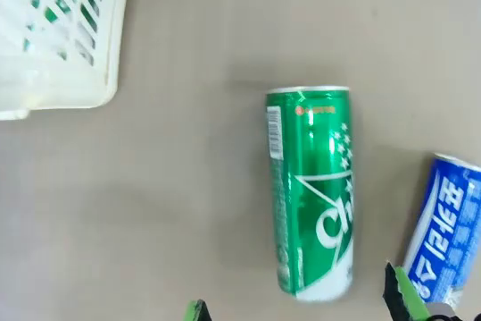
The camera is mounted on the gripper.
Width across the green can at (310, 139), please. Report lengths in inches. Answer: about 1.9 inches
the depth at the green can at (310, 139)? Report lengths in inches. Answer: about 6.8 inches
